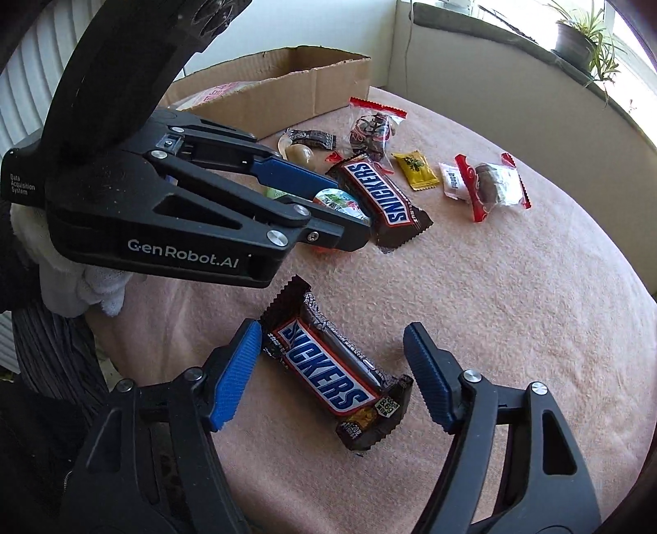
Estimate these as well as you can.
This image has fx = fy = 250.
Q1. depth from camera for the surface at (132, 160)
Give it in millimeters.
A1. It's roughly 61 millimeters from the lens.

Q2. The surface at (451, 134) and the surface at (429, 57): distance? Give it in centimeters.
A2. I'd say 50.5 centimeters.

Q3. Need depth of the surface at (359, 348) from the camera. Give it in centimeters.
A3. Around 12.2 centimeters.

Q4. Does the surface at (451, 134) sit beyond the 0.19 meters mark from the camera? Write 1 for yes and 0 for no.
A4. 1

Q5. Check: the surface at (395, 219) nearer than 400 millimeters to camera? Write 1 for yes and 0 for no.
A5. 1

